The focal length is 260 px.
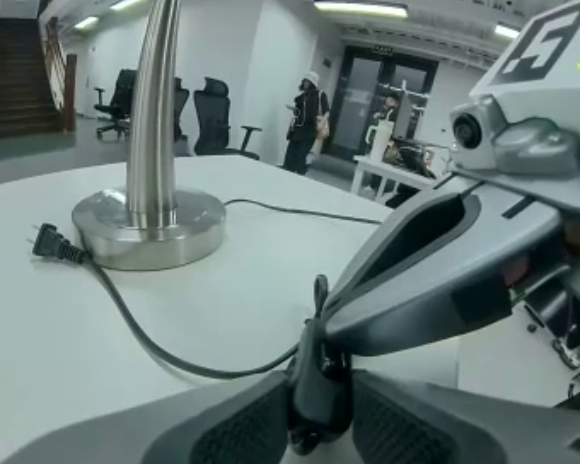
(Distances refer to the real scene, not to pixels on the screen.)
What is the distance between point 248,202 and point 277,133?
368.0 centimetres

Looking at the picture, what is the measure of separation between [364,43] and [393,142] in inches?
142.00

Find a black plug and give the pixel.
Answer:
(50, 243)

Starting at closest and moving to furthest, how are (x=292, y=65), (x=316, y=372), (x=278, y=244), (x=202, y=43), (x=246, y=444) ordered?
(x=246, y=444) < (x=316, y=372) < (x=278, y=244) < (x=202, y=43) < (x=292, y=65)

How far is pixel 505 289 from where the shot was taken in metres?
0.068

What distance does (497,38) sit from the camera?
96.64 inches

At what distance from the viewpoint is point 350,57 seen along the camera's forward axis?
13.610 ft

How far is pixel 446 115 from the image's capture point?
3467 mm

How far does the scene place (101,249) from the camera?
0.179m

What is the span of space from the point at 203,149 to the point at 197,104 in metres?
0.430

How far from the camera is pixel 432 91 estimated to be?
351.3cm

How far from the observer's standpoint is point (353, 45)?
4.054 m

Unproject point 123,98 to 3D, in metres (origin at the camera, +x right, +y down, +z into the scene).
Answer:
(-2.412, -1.944, 3.222)

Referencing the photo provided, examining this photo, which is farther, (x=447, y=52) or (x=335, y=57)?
(x=335, y=57)

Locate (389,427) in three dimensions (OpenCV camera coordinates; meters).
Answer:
(0.032, 0.064, 0.067)

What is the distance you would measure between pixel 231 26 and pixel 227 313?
3.838 metres

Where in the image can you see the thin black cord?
(149,342)

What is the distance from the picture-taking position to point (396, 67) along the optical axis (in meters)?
3.802

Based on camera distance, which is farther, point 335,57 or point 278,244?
point 335,57
